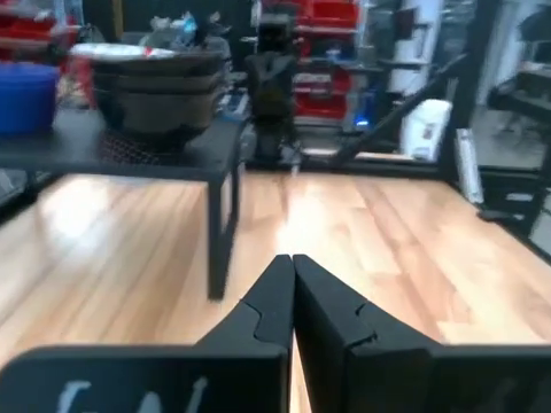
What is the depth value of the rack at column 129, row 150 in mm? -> roughly 344 mm
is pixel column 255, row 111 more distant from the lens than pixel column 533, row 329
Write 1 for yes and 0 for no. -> 1
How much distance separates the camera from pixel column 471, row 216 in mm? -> roughly 613 mm
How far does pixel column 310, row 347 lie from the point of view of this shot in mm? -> roughly 82 mm
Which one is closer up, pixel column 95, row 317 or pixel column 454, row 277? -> pixel column 95, row 317
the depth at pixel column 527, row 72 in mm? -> roughly 680 mm
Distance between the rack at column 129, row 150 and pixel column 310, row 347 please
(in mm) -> roughly 311 mm
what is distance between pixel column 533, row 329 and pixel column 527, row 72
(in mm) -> roughly 518 mm
